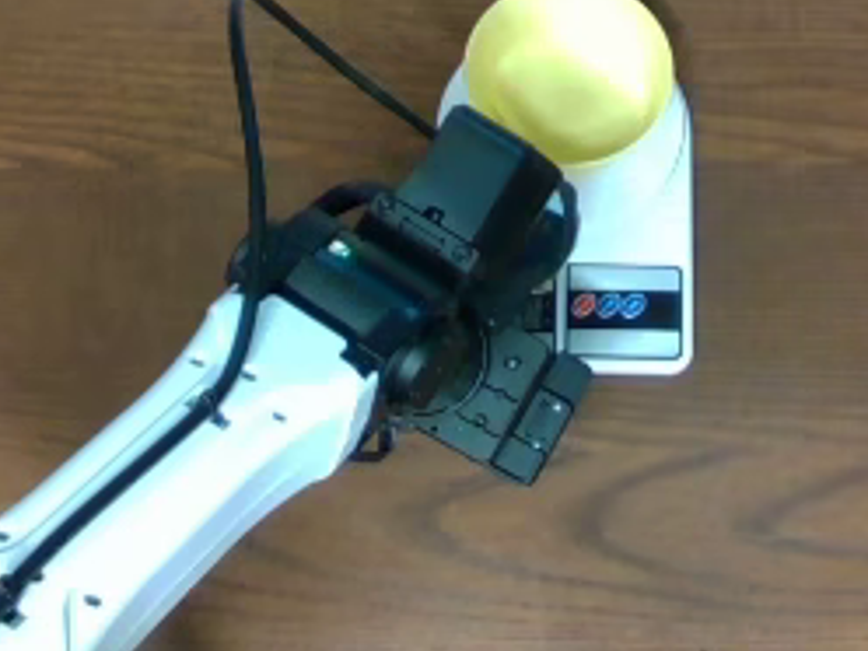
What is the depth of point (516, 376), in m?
0.745
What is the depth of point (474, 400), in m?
0.747
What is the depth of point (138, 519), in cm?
48.2
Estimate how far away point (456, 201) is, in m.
0.636
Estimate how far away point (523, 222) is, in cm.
66.3
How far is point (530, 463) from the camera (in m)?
0.757
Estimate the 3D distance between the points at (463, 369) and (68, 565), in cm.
26.6
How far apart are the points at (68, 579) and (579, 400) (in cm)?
34.7
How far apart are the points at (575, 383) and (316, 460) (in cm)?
23.5
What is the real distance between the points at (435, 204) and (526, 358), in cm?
13.4
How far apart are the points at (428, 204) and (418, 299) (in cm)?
6.7
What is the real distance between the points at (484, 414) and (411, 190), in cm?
14.8
